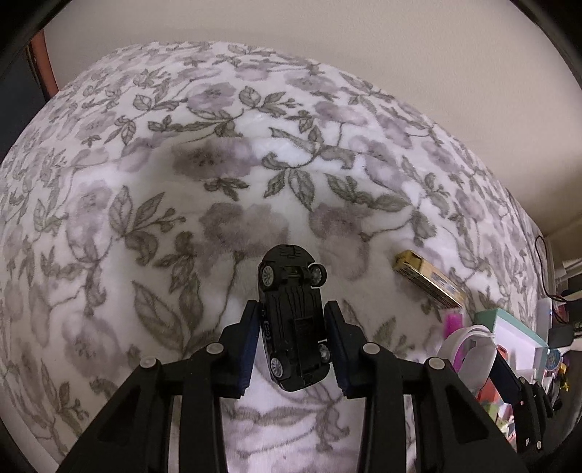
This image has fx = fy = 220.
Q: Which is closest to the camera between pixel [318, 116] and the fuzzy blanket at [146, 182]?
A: the fuzzy blanket at [146, 182]
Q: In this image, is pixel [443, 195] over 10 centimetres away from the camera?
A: yes
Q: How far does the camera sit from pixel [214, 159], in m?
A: around 0.18 metres
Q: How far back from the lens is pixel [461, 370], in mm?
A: around 108 millimetres
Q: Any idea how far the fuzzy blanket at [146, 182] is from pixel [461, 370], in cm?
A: around 29 centimetres
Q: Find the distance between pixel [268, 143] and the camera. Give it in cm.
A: around 19 centimetres
